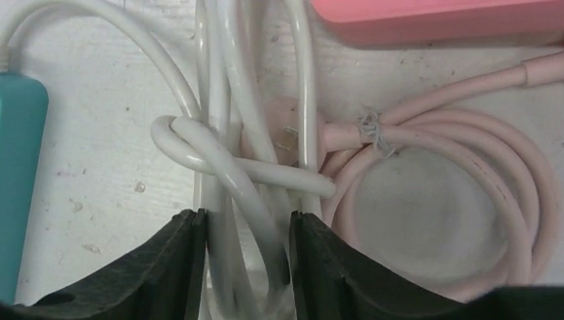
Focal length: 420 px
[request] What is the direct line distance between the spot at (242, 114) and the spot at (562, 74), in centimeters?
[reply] 12.2 centimeters
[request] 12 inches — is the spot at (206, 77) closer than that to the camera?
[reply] yes
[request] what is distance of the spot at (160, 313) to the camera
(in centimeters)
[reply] 7.8 centimeters
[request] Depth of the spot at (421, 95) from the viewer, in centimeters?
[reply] 17.9 centimeters
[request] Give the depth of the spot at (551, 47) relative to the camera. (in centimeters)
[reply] 17.5 centimeters
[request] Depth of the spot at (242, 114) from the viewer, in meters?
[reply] 0.135 meters
